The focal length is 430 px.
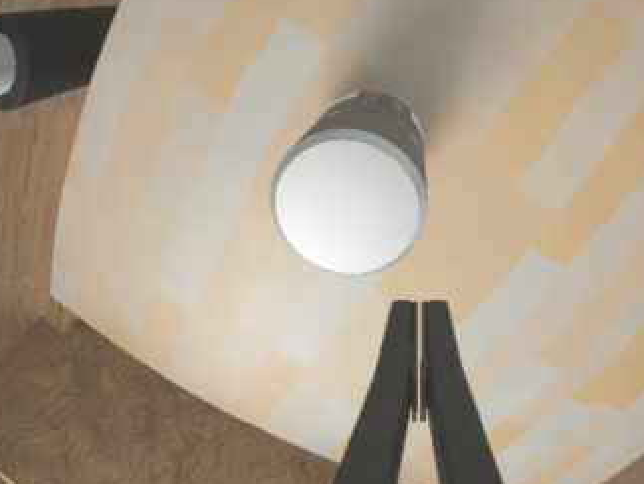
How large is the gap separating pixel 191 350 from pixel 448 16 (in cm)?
38.2

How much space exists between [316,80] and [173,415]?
0.530 m

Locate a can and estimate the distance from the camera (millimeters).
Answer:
(353, 187), 189 millimeters

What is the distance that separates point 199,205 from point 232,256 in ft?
0.166

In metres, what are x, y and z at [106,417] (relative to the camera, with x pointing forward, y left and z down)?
(0.529, 0.308, 0.248)

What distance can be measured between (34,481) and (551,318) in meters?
0.607

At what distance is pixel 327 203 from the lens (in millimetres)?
195

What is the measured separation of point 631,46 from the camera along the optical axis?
0.215m

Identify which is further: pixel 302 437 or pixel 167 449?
pixel 167 449

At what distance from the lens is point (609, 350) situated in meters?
0.338

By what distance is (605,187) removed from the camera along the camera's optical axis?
0.267 metres

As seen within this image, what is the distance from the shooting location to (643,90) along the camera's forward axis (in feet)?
0.744

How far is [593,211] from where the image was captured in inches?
10.94

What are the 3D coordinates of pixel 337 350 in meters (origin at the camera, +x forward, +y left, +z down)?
(0.386, -0.012, 0.098)

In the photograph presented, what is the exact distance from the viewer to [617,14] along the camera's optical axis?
0.681 feet

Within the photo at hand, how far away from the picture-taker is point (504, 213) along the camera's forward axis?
293 millimetres
